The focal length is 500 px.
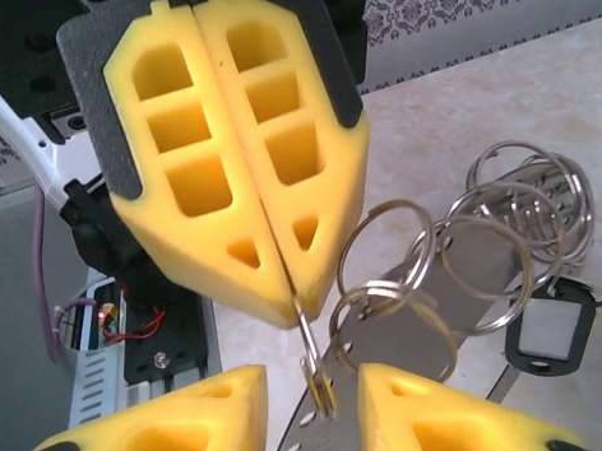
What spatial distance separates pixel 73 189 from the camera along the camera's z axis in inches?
14.89

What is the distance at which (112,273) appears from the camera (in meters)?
0.43

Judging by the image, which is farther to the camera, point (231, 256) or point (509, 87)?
point (509, 87)

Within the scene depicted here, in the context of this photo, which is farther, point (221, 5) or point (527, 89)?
point (527, 89)

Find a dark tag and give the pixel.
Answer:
[546, 334]

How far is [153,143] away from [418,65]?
0.75m

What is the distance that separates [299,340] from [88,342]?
20.6 centimetres

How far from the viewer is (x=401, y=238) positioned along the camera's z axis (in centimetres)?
48.3

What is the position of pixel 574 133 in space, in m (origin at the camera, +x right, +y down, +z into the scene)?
(0.301, -0.102, 0.539)

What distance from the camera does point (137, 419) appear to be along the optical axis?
72 millimetres

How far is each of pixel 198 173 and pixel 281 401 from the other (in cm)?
32.6

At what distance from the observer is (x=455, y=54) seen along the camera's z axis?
30.43 inches

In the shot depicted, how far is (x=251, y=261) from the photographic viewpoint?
0.10 meters

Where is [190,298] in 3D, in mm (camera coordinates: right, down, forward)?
(-103, 68, 476)

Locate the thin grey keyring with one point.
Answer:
(308, 338)

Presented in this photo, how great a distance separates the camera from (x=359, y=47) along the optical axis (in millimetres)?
154

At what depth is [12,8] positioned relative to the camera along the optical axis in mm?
106

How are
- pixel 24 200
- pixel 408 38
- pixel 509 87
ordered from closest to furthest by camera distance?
pixel 509 87 → pixel 24 200 → pixel 408 38

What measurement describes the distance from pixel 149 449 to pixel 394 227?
439 mm
